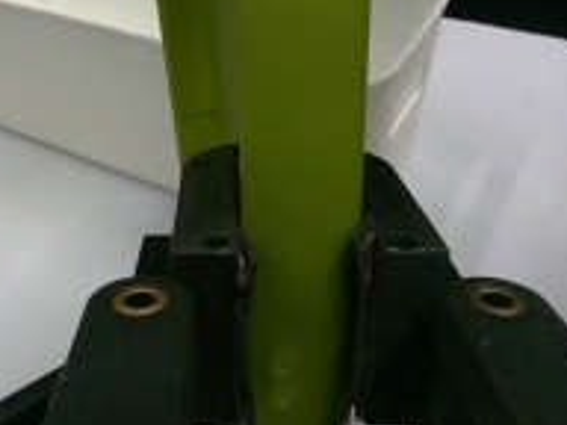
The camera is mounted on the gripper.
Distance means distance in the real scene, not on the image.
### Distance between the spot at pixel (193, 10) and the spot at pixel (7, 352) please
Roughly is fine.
Roughly 16cm in a straight line.

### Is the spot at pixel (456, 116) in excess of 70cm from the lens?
No

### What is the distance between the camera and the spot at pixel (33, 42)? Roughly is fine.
Somewhere near 29cm.

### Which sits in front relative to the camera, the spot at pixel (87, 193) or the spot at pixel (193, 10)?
The spot at pixel (193, 10) sits closer.

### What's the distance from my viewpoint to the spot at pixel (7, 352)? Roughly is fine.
Depth: 26cm.

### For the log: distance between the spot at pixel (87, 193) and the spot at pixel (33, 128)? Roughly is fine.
My estimate is 5cm.

